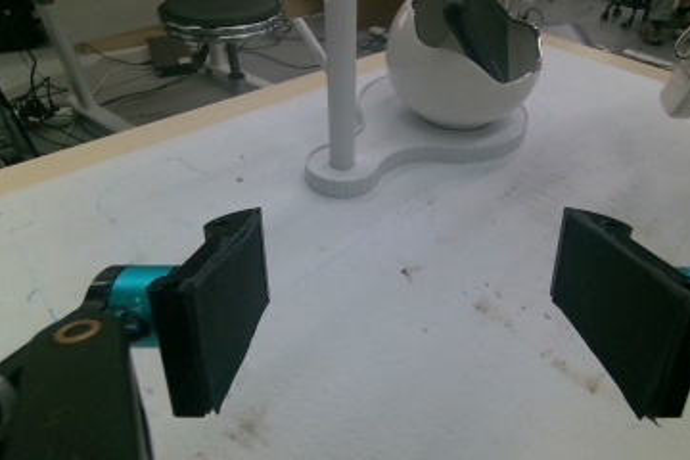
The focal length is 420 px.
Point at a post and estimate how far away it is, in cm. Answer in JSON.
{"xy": [342, 77], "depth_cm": 27.9}
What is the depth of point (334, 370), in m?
0.215
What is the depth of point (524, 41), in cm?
37.5
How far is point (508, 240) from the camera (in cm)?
29.4
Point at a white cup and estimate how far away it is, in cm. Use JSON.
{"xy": [447, 87], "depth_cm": 33.0}
